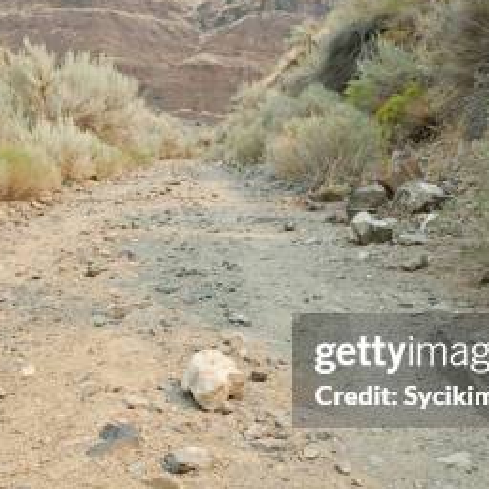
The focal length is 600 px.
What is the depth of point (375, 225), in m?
4.680
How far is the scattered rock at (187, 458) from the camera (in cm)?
189.8
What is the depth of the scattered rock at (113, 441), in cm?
203.3
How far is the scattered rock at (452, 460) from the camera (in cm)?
194.5
